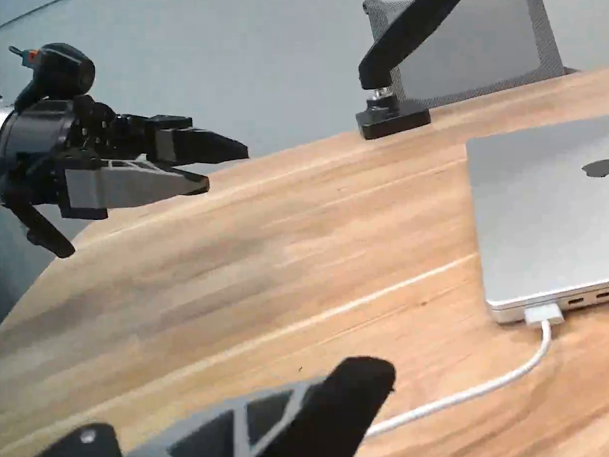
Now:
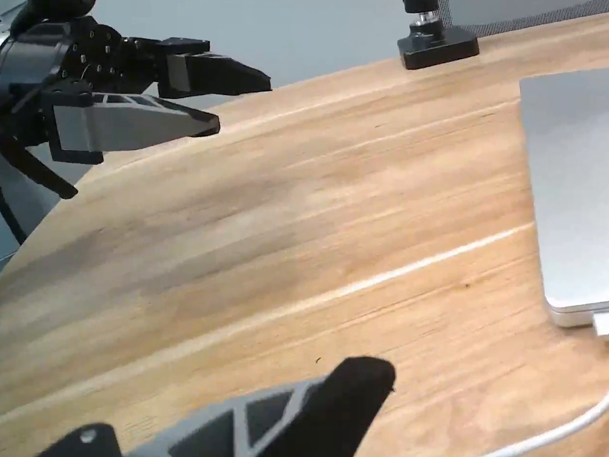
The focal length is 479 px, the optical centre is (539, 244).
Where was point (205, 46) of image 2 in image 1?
[188, 121]
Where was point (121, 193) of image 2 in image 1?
[110, 256]
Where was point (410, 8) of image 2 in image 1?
[366, 85]
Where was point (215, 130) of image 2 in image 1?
[204, 190]
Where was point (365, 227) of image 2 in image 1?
[336, 267]
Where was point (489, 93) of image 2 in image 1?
[440, 155]
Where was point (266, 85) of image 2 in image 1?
[244, 154]
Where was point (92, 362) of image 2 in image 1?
[97, 392]
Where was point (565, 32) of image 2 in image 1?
[508, 99]
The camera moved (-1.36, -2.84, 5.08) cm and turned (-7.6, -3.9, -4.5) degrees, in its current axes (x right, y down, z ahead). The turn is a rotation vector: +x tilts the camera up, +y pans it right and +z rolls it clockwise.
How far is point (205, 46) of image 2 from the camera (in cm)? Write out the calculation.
Same point in image 1: (188, 121)
Lens distortion: too large to triangulate
Depth by eye ≈ 30.8 cm
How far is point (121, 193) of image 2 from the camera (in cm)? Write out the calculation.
Same point in image 1: (110, 256)
Lens distortion: too large to triangulate
Depth by eye ≈ 39.6 cm
